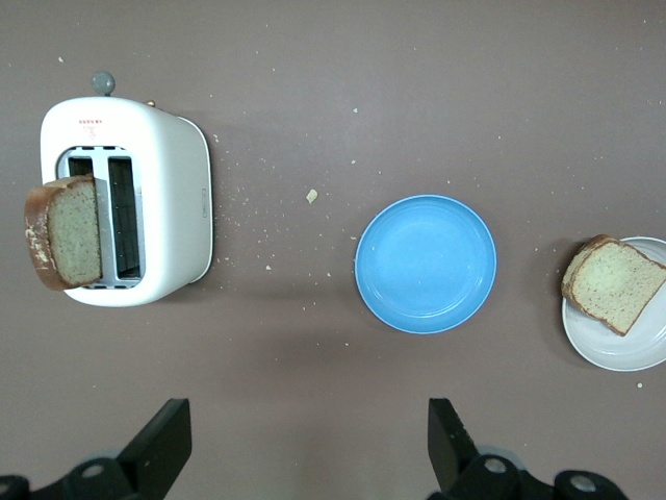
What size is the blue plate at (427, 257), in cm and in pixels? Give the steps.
Real span ≈ 19.9 cm
Edge pixels: (375, 314), (476, 213)
Apparent span = √((476 - 375)² + (314 - 213)²) = 143 px
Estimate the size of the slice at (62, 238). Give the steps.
Real span ≈ 10.2 cm
Edge pixels: (58, 179), (66, 288)
Apparent span = √((66 - 58)² + (288 - 179)²) = 109 px
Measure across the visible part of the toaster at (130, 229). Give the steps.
Real span ≈ 21.4 cm
Edge pixels: (120, 98), (137, 305)
Apparent span = √((137 - 120)² + (305 - 98)²) = 208 px
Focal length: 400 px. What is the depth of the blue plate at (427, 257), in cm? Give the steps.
Distance = focal length · real span / apparent span = 400 · 19.9 / 143 = 55.7 cm
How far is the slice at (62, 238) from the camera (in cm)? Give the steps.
Distance = focal length · real span / apparent span = 400 · 10.2 / 109 = 37.4 cm
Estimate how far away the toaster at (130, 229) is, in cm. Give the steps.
Distance = focal length · real span / apparent span = 400 · 21.4 / 208 = 41.2 cm
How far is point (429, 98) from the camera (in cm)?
55.2
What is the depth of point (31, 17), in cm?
53.9
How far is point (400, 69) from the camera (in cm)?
54.6
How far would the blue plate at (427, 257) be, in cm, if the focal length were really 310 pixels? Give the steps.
Distance = focal length · real span / apparent span = 310 · 19.9 / 143 = 43.1 cm
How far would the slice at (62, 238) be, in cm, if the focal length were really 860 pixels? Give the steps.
Distance = focal length · real span / apparent span = 860 · 10.2 / 109 = 80.5 cm
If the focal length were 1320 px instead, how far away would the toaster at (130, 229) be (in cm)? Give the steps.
Distance = focal length · real span / apparent span = 1320 · 21.4 / 208 = 135.8 cm
